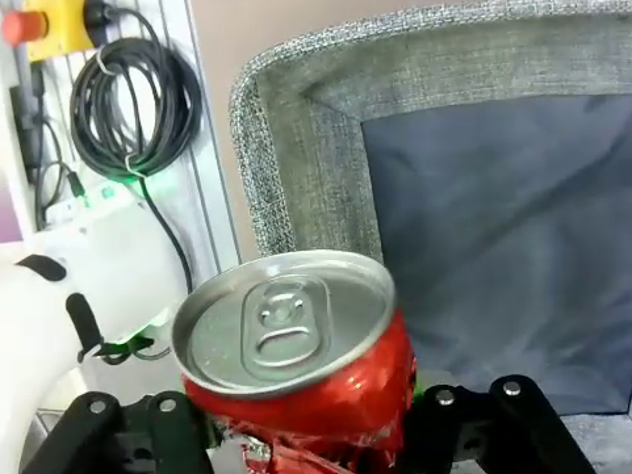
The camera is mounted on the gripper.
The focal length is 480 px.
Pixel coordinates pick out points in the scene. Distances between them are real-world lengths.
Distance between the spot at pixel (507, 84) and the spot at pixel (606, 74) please 2.0 inches
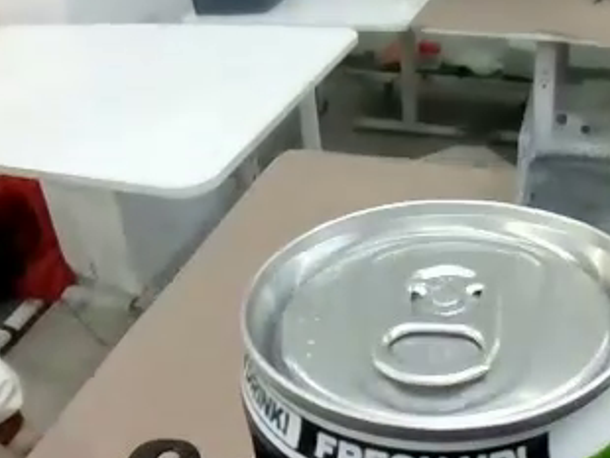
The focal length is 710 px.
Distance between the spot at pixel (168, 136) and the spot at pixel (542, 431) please 35.9 inches
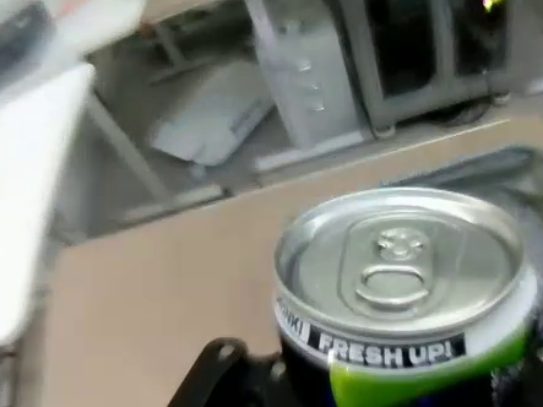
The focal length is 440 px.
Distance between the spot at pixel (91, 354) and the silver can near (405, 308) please 16.3 inches
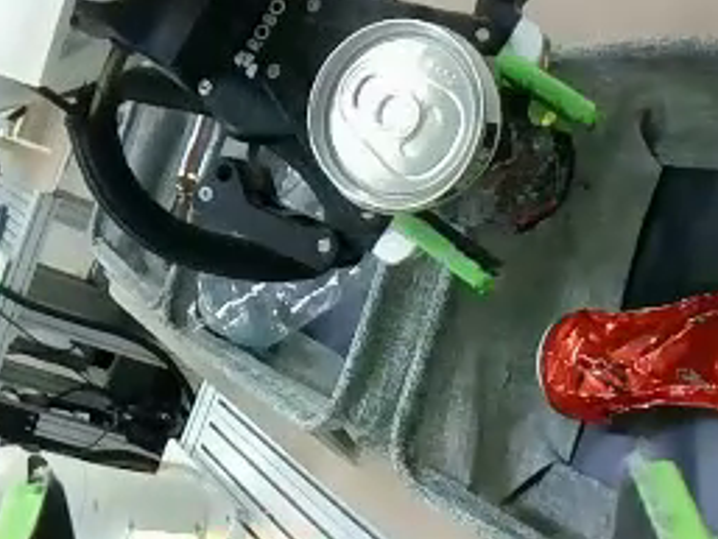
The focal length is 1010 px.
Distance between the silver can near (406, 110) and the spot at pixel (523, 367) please 10.1 inches
